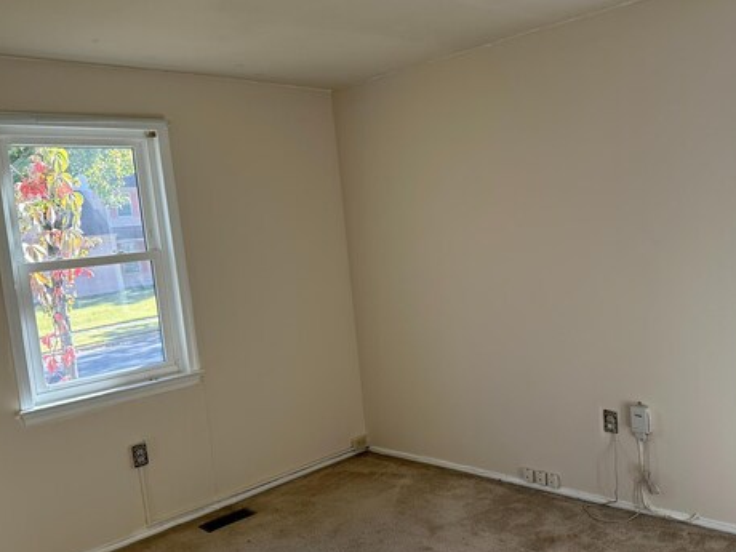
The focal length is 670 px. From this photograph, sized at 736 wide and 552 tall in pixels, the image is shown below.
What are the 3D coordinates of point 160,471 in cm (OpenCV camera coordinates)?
(-106, 100, 350)

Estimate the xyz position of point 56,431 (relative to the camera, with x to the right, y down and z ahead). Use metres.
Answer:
(-1.42, 0.71, 3.18)

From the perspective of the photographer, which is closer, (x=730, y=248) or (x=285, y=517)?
(x=730, y=248)

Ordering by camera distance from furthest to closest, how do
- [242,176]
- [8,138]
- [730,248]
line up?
[242,176]
[8,138]
[730,248]

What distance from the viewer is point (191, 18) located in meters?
2.73

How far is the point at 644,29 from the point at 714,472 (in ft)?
6.32

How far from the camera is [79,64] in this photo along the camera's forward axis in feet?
10.8

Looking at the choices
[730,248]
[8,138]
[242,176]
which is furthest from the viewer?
[242,176]

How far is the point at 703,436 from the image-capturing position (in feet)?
9.13

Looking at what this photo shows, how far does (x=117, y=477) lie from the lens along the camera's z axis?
11.0ft

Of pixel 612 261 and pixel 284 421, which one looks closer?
pixel 612 261

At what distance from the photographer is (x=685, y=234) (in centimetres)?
276

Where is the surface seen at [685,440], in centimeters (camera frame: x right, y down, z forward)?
(140, 73, 284)

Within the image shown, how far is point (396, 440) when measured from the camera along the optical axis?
166 inches

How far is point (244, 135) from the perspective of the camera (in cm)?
385

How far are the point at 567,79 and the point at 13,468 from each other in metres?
3.04

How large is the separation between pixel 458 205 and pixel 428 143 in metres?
0.40

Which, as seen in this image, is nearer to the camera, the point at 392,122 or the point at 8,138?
the point at 8,138

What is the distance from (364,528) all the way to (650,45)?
2.55 meters

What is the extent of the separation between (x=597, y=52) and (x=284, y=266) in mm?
2069

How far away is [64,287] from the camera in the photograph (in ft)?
10.8

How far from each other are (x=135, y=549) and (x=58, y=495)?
0.44 metres

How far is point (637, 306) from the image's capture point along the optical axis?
295cm
